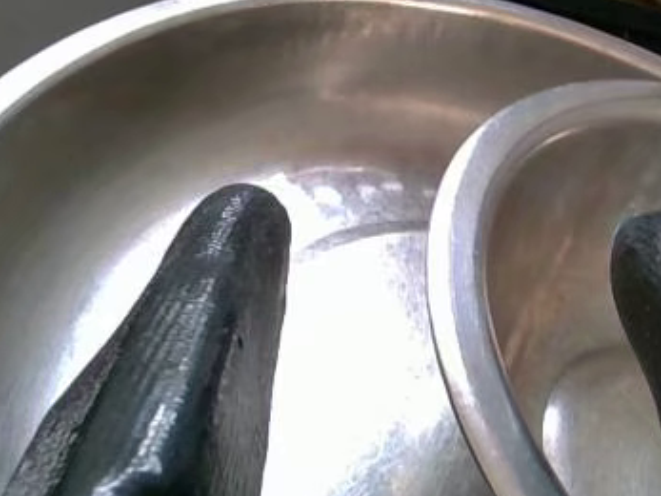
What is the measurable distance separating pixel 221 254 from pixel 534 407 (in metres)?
0.079

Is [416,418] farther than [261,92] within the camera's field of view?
No

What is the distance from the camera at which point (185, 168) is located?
154 millimetres

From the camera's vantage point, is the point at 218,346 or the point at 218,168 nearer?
the point at 218,346

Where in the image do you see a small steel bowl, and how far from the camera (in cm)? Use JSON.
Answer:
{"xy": [583, 405], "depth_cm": 13.9}

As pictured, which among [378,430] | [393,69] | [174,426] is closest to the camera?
[174,426]

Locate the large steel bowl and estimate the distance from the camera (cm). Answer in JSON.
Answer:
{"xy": [21, 262], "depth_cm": 12.7}

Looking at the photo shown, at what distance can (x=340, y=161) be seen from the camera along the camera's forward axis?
0.174 meters

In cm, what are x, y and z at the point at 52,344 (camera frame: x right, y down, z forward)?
(-4.5, 1.5, 12.6)

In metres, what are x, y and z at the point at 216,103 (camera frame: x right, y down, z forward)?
(-0.024, -0.030, 0.160)

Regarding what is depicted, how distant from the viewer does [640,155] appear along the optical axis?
0.472ft

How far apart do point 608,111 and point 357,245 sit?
56mm

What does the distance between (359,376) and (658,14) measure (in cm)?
17.7

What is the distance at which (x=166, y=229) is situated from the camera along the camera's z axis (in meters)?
0.147

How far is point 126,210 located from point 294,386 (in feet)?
0.148

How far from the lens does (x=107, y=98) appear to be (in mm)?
143

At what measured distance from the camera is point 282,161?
16.8cm

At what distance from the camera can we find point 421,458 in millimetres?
128

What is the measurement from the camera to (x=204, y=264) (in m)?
0.079
